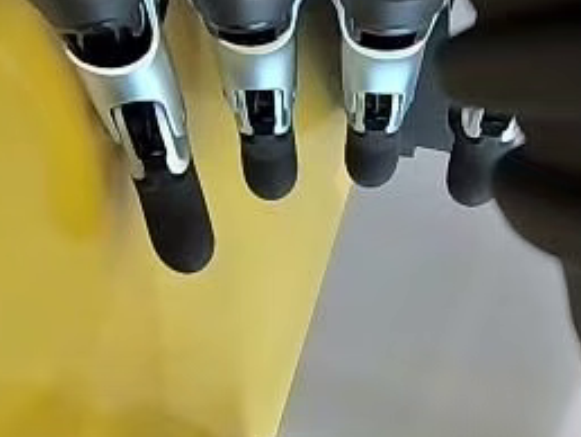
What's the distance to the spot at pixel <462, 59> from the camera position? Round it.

3 inches

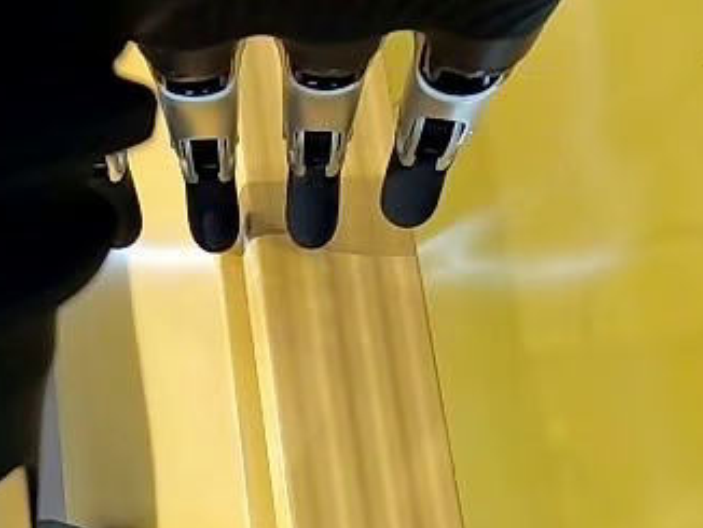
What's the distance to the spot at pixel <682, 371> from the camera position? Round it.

13 inches

